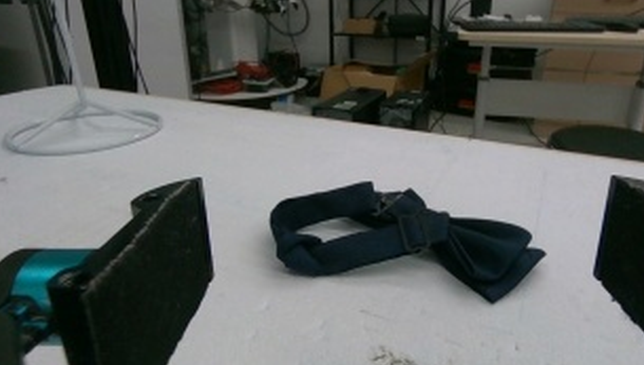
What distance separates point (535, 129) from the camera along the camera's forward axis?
99.61 inches

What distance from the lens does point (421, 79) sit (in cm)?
287.7

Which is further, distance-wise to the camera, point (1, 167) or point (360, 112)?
point (360, 112)

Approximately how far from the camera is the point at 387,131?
44.3 centimetres

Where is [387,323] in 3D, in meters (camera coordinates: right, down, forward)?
(0.029, 0.061, 0.196)

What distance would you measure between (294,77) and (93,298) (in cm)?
338.6

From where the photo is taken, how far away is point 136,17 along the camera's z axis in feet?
7.092

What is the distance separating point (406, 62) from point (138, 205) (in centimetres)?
336.5

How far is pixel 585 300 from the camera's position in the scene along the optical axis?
20.3cm

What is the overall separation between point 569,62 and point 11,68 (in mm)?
2651

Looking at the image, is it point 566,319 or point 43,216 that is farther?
point 43,216

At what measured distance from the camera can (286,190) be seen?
325 mm

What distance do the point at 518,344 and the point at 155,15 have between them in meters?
2.508

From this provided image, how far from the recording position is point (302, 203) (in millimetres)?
268

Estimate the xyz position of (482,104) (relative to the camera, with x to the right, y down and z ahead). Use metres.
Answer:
(0.636, -0.309, 1.770)

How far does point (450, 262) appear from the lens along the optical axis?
22.7 centimetres

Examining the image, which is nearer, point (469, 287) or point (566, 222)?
point (469, 287)

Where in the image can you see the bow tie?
(404, 237)
